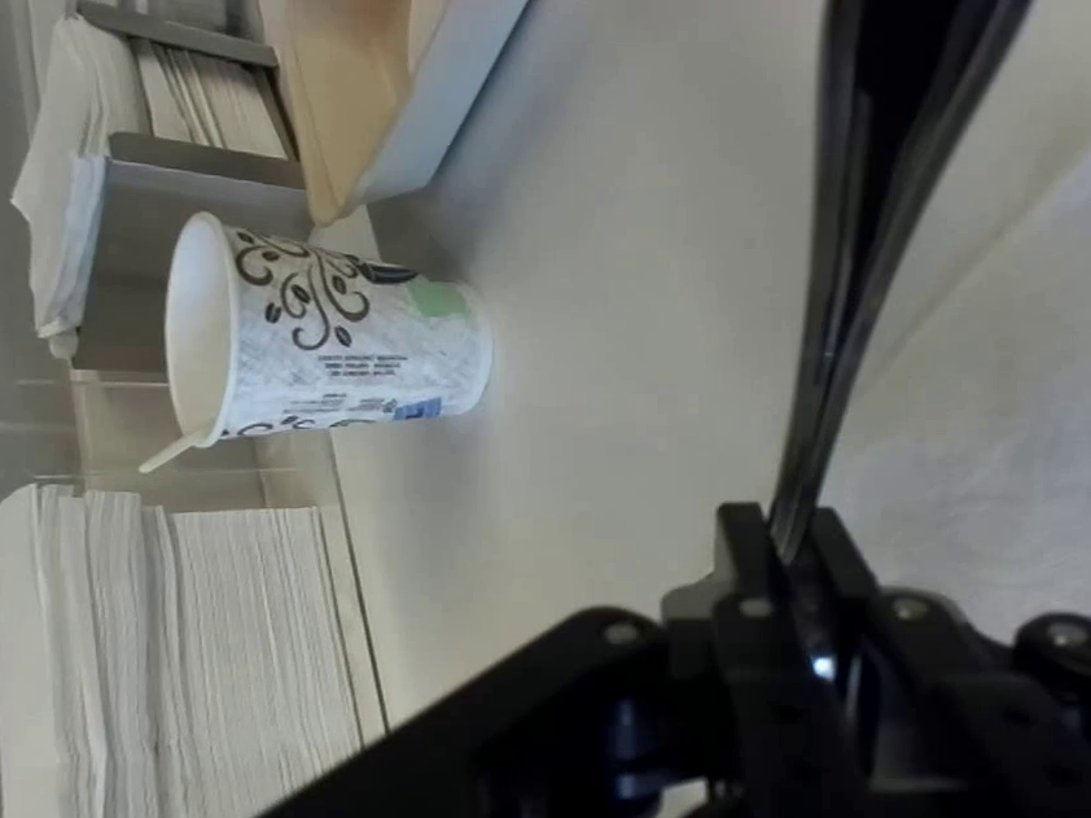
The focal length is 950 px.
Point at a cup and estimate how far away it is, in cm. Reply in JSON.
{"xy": [315, 338], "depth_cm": 35.4}
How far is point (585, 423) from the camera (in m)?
0.357
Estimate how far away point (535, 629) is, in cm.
38.9
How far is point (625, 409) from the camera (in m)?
0.338
